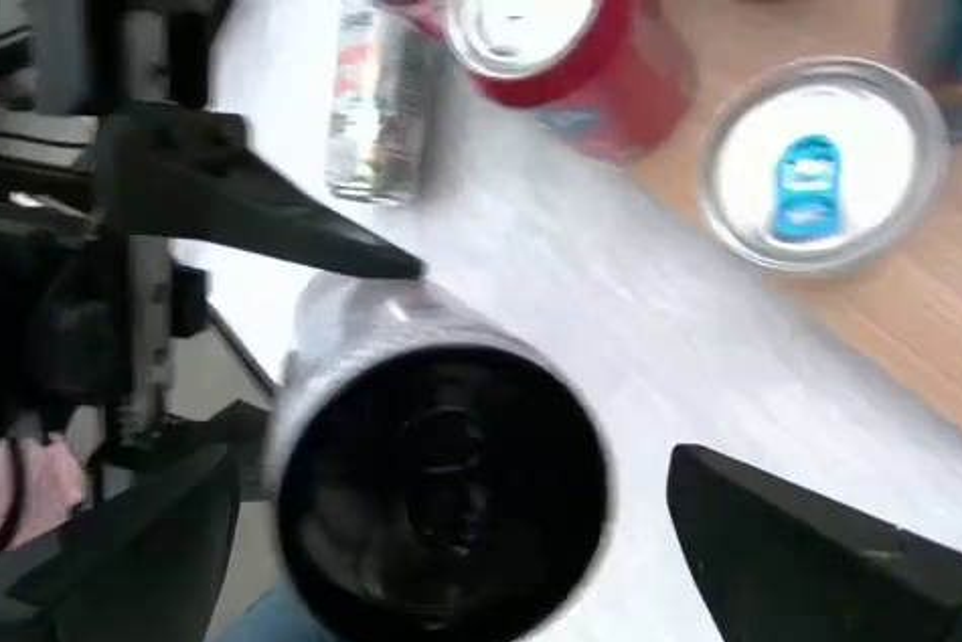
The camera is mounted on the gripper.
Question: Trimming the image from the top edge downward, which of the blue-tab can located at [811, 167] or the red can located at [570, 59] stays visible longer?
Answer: the blue-tab can

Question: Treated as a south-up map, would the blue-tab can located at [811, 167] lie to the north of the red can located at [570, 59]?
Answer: yes

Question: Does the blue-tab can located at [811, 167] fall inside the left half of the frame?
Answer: no

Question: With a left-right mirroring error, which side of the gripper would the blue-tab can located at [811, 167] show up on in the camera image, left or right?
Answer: left

